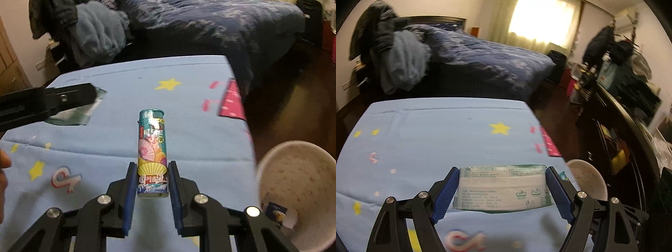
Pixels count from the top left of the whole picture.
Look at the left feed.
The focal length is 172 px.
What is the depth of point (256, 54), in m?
0.565
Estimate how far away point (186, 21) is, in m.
0.593
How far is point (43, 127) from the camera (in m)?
0.317
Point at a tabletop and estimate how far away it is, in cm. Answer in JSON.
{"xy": [181, 116], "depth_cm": 25.0}
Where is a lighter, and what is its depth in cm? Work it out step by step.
Pixel: (152, 153)
Edges: (137, 153), (166, 153)
Span in the image = 166 - 137 = 29 px
Real span ≈ 2.0 cm
Distance = focal length × real span / span in the image = 172 × 2.0 / 29 = 11.9 cm
